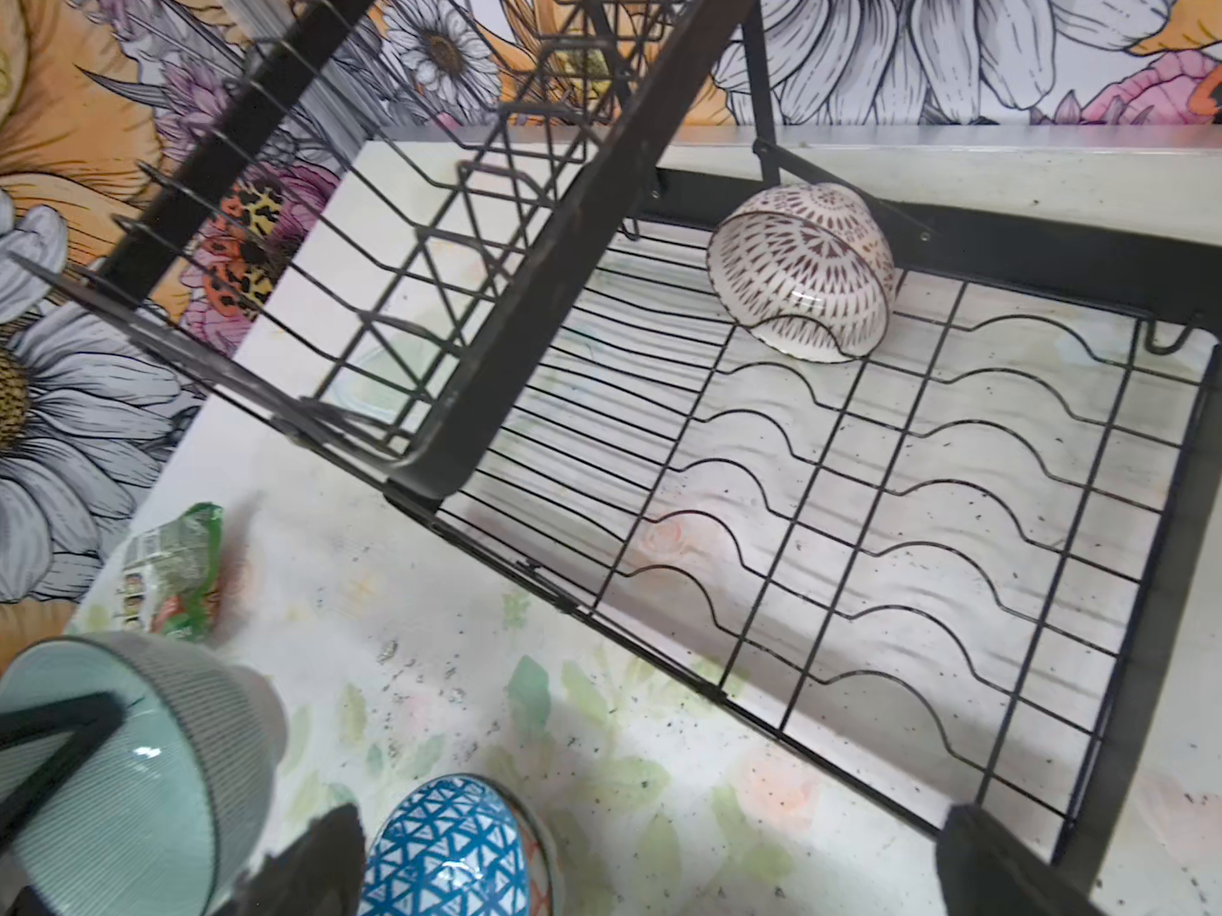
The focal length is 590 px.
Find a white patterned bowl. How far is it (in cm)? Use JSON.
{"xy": [800, 264], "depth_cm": 37.9}
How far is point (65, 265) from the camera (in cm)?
54.0
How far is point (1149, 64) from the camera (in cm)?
37.1
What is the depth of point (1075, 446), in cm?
30.1
